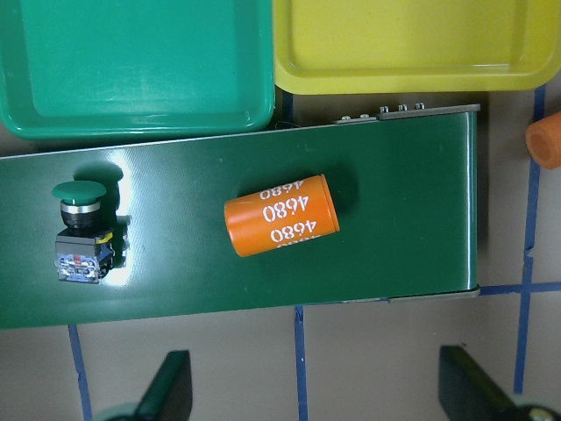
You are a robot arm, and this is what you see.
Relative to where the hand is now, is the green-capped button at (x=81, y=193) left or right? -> Left.
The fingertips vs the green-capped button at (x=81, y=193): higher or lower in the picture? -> Lower.
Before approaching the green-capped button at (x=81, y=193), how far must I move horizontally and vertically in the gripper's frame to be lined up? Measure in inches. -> 6.7 inches left / 2.1 inches up.
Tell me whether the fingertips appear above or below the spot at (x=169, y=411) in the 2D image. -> Above.
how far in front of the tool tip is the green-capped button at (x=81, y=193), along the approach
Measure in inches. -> 6.5 inches.
